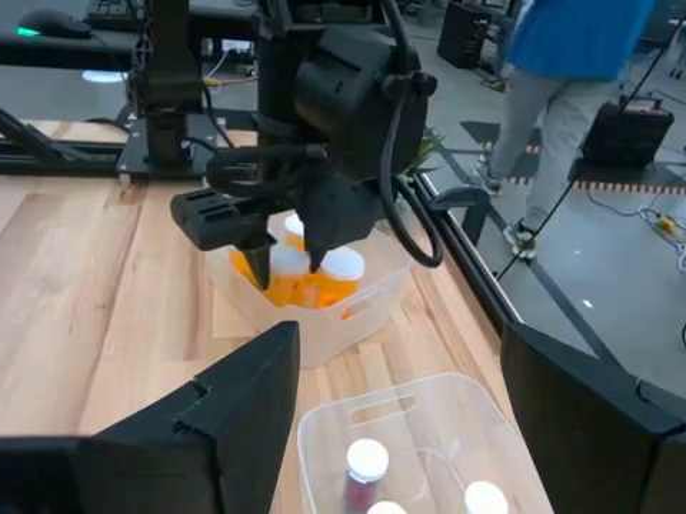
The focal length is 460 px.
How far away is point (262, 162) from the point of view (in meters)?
0.324

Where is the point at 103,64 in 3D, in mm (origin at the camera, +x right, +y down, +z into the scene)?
(-482, -388, 954)

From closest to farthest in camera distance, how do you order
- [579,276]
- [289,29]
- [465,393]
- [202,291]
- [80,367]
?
1. [289,29]
2. [465,393]
3. [80,367]
4. [202,291]
5. [579,276]

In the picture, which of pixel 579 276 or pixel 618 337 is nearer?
pixel 618 337

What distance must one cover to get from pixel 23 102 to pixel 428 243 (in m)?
2.811

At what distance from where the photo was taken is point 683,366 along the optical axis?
1.678 metres

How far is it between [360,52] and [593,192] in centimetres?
302.0

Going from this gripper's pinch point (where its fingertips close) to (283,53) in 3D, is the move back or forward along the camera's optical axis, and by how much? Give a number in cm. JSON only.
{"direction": "forward", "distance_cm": 17.5}

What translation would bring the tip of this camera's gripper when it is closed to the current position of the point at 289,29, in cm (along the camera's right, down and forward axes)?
(-4.6, -15.2, 16.4)

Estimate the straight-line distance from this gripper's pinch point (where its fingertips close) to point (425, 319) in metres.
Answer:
0.403

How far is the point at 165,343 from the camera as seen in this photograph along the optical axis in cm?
43.4

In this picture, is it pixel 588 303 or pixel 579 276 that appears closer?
pixel 588 303

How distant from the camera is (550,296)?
75.98 inches

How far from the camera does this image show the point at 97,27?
3.153ft

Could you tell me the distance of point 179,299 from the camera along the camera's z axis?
1.581 feet

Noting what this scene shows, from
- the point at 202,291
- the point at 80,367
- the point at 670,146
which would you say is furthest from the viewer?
the point at 670,146

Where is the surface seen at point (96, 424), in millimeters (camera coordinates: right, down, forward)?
(-189, 129, 362)

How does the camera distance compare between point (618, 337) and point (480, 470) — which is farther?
point (618, 337)

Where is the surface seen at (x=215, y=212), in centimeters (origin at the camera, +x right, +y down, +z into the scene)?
(-9.3, -3.3, 34.4)

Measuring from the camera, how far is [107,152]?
2.218 ft

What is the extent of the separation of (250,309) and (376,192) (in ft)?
0.605

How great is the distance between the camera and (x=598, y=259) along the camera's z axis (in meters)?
2.213

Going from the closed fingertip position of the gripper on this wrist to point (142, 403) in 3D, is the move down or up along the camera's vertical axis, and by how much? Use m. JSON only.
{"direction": "down", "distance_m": 0.100}

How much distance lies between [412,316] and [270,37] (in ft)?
1.044

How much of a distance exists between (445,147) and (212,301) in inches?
110.21

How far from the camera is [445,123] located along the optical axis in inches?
134.66

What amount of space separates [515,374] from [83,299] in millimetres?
471
